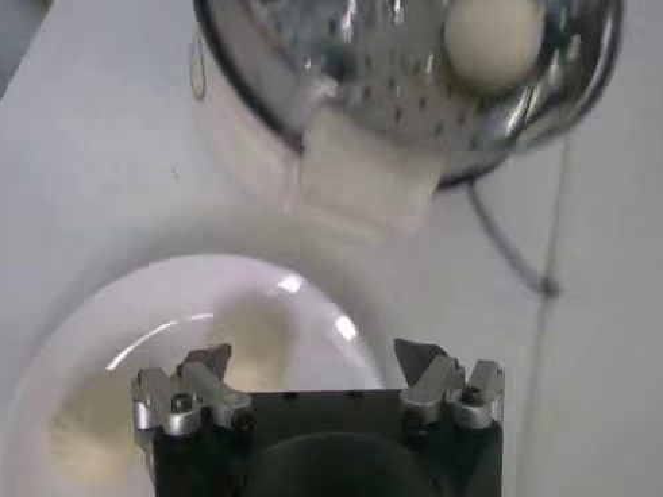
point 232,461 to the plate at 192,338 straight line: 10.6 in
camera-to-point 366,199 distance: 10.3 in
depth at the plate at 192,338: 15.2 in
